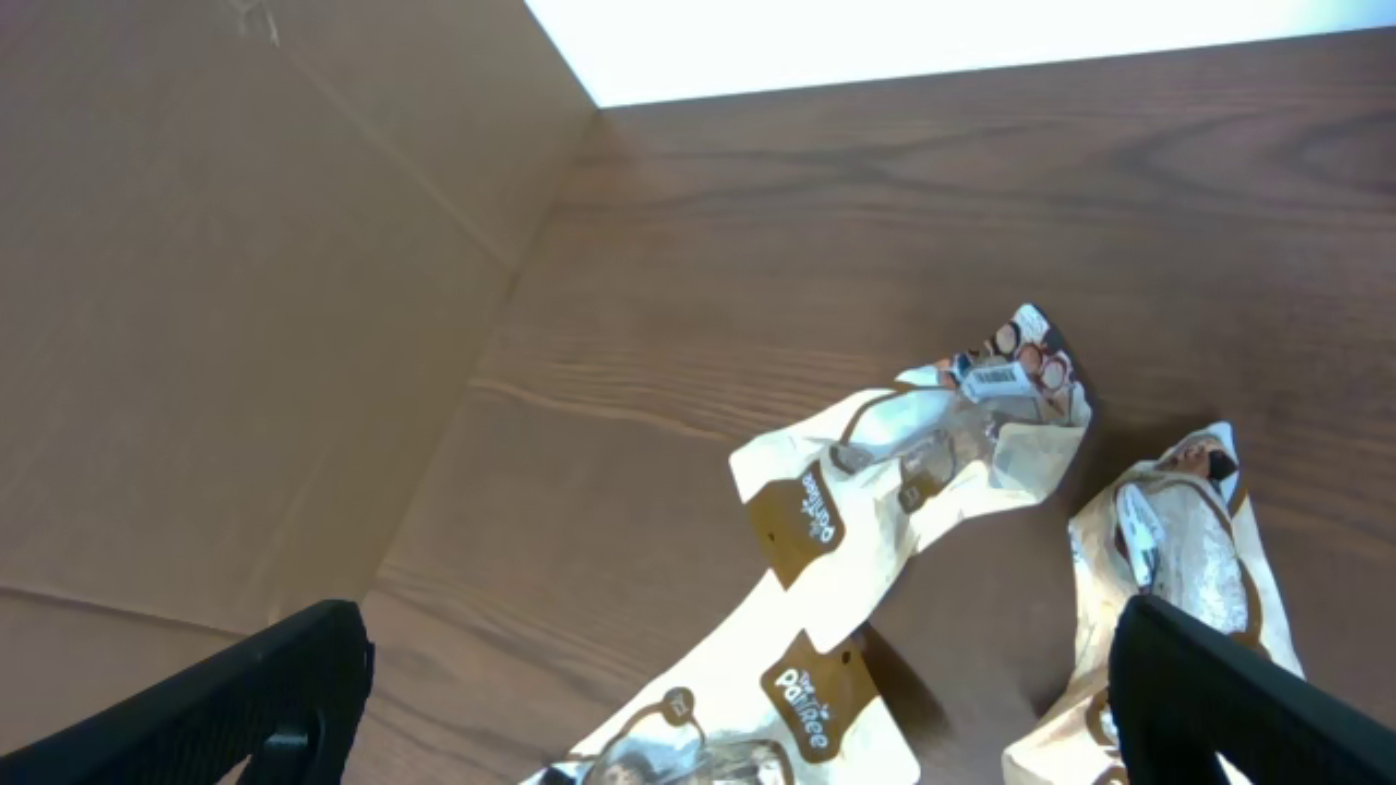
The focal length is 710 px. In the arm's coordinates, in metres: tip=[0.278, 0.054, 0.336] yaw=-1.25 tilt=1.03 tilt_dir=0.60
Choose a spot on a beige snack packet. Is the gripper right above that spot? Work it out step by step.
Beige snack packet: at (943, 448)
Going straight down, the gripper lands at: (964, 753)
Error right in the image ≈ 0.017 m (measured parallel to the ground, though from here the point appears left of the landing spot)
Error up in the image ≈ 0.159 m
Image right, in the arm's axes = (cos(yaw), sin(yaw)) = (cos(-1.25), sin(-1.25)) = (0.315, -0.949)
Image up, in the arm's axes = (-sin(yaw), cos(yaw)) = (0.949, 0.315)
Move = error right · image right + error up · image up = 0.017 · (0.315, -0.949) + 0.159 · (0.949, 0.315) = (0.156, 0.034) m
New position = tip + move = (0.278, 0.054) + (0.156, 0.034) = (0.434, 0.088) m
Distance to move = √(0.156² + 0.034²) = 0.160 m
Lined up (within 0.02 m)? 0.160 ≥ 0.02, so no
